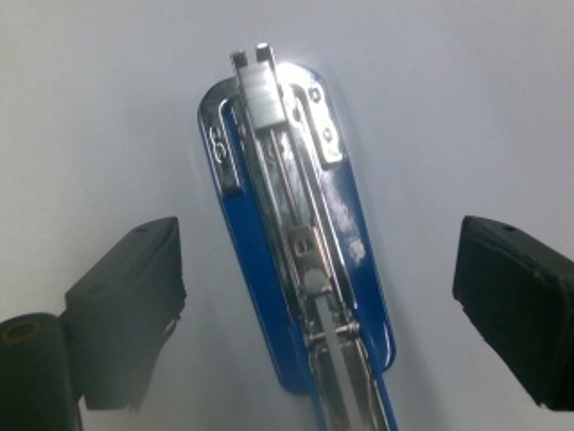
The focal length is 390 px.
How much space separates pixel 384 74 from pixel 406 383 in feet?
0.437

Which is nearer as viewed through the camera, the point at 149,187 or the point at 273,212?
the point at 273,212

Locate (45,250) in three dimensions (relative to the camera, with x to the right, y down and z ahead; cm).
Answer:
(-10.7, 1.5, 17.0)

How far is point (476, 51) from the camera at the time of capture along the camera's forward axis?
0.576 ft

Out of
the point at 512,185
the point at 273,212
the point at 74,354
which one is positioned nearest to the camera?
the point at 74,354

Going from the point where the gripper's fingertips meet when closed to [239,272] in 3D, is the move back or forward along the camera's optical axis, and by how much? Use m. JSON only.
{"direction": "forward", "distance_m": 0.054}

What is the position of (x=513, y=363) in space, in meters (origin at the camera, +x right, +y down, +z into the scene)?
(0.046, 0.030, 0.079)

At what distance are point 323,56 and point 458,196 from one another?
8.6 centimetres

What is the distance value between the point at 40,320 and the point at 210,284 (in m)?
0.103

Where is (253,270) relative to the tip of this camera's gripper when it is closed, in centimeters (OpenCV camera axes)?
(-2.1, 1.6, 4.4)

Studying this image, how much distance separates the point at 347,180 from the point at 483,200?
6.1 centimetres

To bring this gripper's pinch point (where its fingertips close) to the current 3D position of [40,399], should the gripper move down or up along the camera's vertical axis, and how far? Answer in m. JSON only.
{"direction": "down", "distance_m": 0.017}

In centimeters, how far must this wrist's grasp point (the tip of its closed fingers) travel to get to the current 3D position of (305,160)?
4.1

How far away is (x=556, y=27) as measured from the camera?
0.175m

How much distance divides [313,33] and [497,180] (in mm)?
105

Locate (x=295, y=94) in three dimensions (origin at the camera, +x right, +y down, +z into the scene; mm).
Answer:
(3, -48, 155)

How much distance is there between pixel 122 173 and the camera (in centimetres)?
17.3

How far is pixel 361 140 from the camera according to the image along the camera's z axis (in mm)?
173

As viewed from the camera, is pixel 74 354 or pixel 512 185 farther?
pixel 512 185

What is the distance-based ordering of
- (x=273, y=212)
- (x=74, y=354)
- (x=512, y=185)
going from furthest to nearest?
(x=512, y=185) > (x=273, y=212) > (x=74, y=354)

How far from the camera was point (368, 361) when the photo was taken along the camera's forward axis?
0.434 ft

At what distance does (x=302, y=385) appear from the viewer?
0.150m

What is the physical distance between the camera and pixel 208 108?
161mm

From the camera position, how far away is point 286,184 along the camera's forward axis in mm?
141

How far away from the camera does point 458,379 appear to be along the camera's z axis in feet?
0.524

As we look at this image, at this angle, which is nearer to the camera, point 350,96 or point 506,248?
point 506,248

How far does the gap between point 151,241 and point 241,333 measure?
0.091 m
